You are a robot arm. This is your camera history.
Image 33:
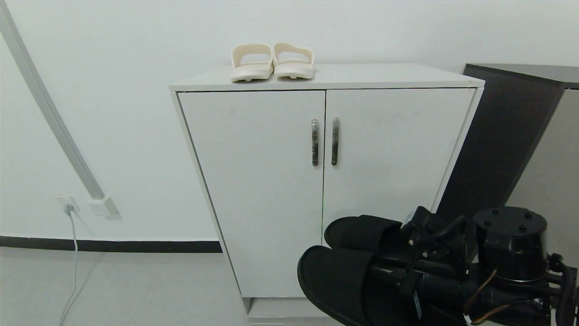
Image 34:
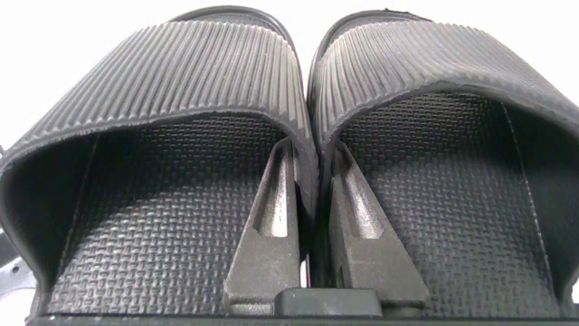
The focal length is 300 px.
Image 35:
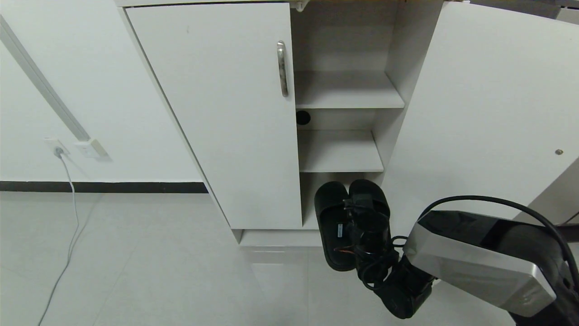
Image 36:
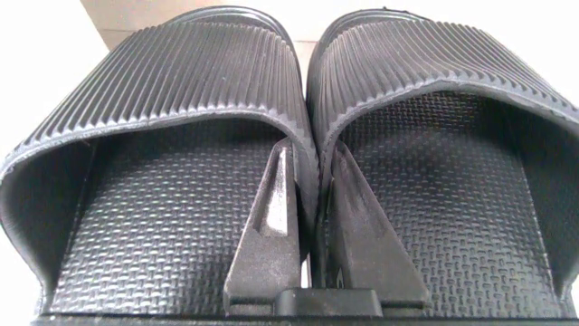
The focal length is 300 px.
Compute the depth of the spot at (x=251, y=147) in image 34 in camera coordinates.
4.7 inches.
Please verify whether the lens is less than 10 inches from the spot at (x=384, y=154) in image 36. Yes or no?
Yes.
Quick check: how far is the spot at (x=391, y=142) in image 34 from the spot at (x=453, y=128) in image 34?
1.3 inches.
